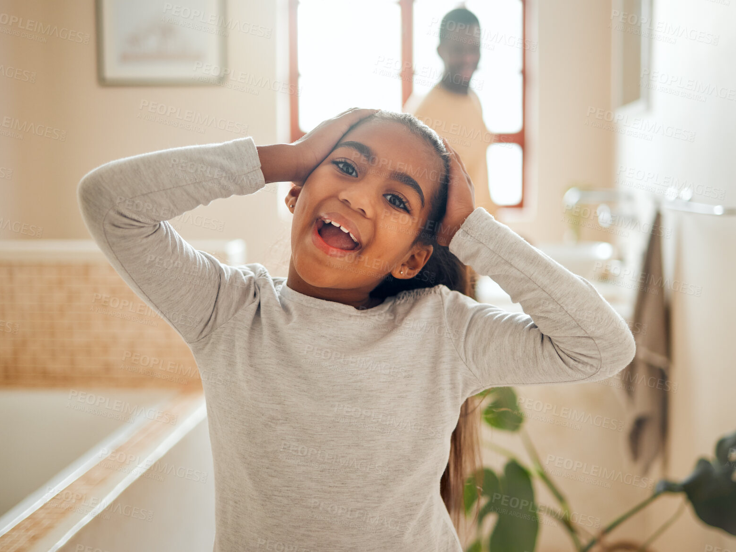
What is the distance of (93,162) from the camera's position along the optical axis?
2.04 m

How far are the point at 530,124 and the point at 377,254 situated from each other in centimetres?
249

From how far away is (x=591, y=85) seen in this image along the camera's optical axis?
9.01ft

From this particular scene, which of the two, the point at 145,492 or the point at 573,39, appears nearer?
the point at 145,492

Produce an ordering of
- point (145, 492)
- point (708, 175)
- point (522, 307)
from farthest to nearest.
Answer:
point (708, 175) > point (145, 492) > point (522, 307)

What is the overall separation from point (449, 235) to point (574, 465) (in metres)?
1.23

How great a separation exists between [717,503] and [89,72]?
7.84ft

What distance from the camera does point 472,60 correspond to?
157cm

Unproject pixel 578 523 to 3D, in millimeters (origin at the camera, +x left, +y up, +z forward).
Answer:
(-634, -746, 1665)

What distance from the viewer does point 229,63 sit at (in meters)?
2.55

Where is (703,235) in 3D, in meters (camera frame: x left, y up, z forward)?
(-0.85, 0.10, 1.40)

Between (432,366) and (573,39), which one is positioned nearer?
(432,366)

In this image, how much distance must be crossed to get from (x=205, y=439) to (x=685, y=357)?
1.25 meters

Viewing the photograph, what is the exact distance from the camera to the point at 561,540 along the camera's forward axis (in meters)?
1.74

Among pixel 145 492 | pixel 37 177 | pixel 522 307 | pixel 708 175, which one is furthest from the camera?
pixel 37 177

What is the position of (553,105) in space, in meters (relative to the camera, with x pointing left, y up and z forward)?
(-0.94, 0.86, 2.80)

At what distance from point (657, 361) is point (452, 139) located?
874 mm

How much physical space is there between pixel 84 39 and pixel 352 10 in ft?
3.89

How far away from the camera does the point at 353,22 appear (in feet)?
8.66

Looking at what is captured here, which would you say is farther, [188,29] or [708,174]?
[188,29]

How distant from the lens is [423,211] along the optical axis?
2.40 feet

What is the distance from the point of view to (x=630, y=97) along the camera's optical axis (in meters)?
2.19

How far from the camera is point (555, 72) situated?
277cm
